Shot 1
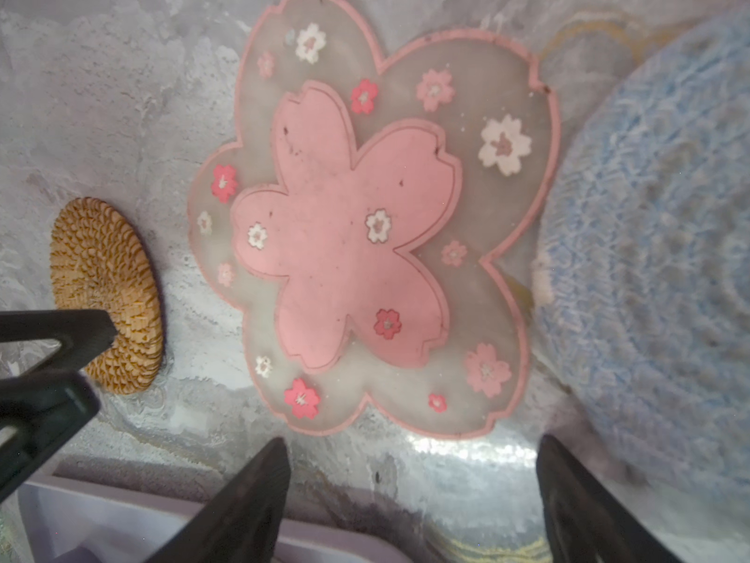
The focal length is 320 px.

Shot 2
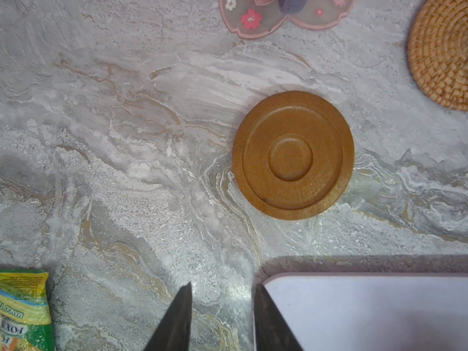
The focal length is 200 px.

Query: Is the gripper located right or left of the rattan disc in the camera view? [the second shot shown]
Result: Left
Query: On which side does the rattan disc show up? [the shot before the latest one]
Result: Left
